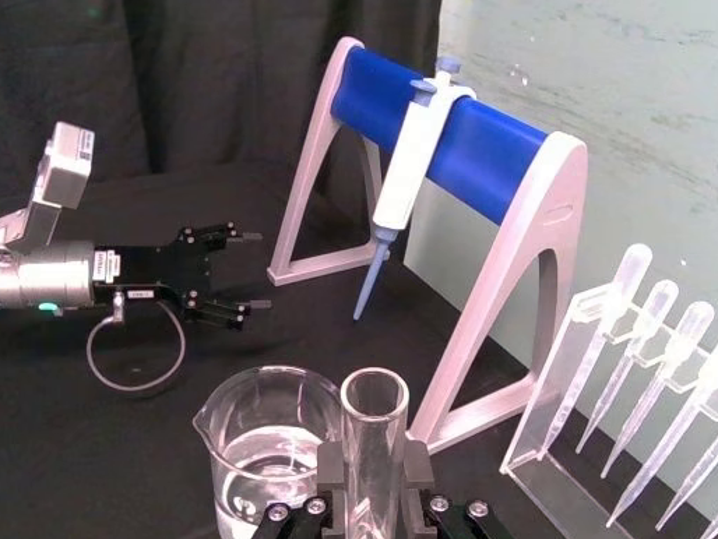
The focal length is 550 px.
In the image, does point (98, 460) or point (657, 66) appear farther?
point (657, 66)

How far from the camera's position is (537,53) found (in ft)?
2.70

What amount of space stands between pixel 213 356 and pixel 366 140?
287 mm

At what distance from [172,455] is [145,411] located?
5.7 cm

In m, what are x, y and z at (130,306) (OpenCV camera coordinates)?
(-0.252, 0.041, 0.591)

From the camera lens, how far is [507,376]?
1.872 ft

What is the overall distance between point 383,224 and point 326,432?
17.5cm

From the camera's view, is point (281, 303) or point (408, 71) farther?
point (281, 303)

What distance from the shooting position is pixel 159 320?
0.58 m

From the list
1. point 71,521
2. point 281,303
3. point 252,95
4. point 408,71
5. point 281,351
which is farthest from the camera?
point 252,95

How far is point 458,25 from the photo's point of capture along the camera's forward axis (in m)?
0.93

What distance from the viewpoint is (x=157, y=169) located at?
0.88 m

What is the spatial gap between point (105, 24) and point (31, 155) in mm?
211

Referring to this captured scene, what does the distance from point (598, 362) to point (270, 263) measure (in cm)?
50.4

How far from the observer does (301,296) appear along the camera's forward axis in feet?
2.12

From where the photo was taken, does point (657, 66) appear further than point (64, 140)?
Yes

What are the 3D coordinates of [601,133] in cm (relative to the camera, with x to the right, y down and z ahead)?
(32.8, -18.5, 76.8)

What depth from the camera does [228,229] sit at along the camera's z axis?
20.33 inches

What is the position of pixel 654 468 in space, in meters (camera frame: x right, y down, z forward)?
(0.195, 0.132, 0.367)

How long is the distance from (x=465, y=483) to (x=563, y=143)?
0.28 meters

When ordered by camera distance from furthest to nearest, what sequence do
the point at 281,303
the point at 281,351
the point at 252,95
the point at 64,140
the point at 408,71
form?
the point at 252,95
the point at 281,303
the point at 281,351
the point at 408,71
the point at 64,140

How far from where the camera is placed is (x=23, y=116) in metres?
0.72

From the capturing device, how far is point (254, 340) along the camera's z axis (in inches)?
22.61
